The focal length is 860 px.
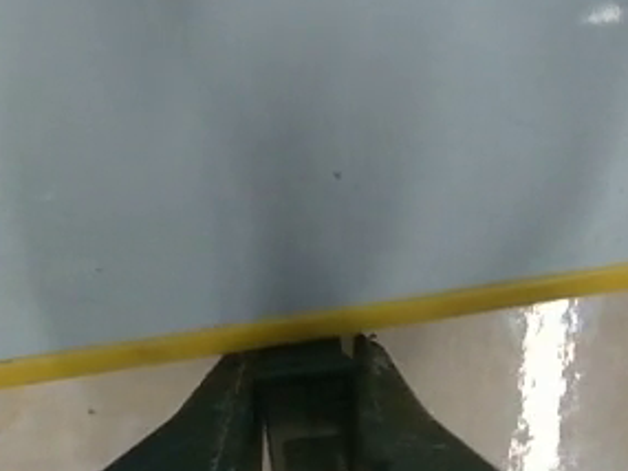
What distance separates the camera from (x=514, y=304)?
0.15 meters

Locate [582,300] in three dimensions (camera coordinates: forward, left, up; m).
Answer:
(0.153, -0.048, -0.012)

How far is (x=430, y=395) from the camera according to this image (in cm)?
15.4

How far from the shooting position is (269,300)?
0.485 ft

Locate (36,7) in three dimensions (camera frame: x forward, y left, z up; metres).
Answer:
(0.133, 0.043, 0.035)

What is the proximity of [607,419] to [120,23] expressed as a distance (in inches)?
4.30

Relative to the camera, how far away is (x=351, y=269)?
0.486 feet

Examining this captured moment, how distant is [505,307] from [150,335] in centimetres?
6.2

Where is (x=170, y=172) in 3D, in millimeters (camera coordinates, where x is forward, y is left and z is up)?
(141, 24, 10)

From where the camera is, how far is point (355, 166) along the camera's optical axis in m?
0.14

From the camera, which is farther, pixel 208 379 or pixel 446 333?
pixel 446 333

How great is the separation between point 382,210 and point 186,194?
3.3 centimetres

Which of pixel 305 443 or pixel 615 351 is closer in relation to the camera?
pixel 305 443

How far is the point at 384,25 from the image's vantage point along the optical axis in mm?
137

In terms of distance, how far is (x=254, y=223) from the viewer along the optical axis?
0.14 metres

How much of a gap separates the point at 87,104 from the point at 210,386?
5.0cm

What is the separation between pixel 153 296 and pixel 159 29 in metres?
0.04

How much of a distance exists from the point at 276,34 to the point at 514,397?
7.6cm

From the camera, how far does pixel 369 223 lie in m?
0.15

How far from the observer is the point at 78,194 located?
0.14m
